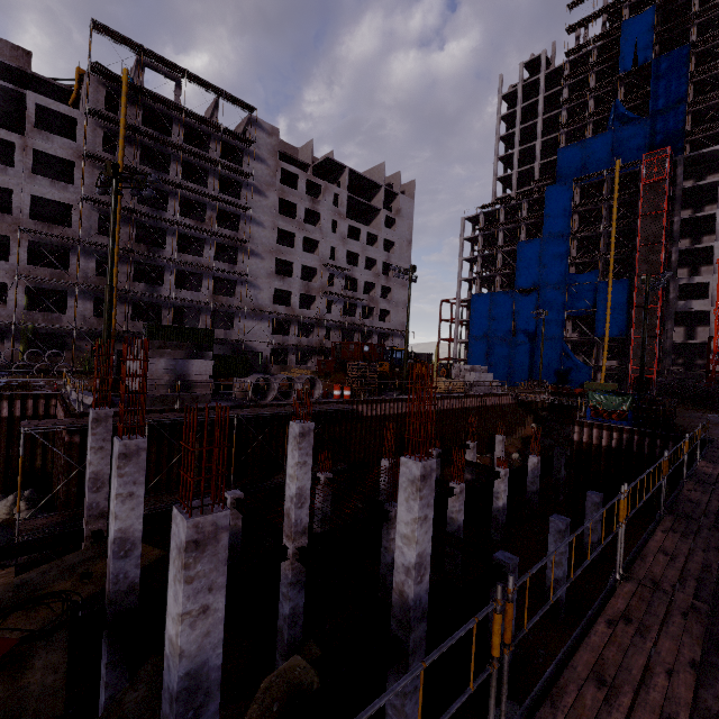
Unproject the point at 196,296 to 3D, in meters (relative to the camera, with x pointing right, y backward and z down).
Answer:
(-18.70, -41.12, -7.26)

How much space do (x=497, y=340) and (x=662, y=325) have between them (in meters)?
21.9

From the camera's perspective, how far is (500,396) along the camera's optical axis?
136 feet

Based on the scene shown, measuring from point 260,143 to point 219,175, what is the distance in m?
8.85

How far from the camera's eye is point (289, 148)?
57281 mm

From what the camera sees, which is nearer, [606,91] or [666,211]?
[666,211]

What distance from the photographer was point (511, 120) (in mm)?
70938

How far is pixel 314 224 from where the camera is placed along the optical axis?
54.3m

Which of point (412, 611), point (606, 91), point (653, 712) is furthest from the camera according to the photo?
point (606, 91)

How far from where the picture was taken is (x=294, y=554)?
11938 mm

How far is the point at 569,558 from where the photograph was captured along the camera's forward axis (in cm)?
1964

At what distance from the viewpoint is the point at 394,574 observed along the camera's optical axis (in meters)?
8.57

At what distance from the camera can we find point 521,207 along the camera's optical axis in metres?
64.0

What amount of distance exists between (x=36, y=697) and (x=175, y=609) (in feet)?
14.4

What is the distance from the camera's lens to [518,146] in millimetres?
67000

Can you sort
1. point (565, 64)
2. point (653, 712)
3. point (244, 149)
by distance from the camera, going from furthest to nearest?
1. point (565, 64)
2. point (244, 149)
3. point (653, 712)

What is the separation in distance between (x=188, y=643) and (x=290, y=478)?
7236mm

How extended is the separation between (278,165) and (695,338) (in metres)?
60.1

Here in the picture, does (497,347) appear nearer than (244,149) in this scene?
No

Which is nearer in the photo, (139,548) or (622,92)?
(139,548)

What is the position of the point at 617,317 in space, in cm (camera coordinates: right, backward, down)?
(3555, -4956, -581)

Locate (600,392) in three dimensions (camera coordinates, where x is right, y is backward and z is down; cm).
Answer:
(1597, -2383, 220)

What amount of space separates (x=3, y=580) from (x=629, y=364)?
5908 centimetres
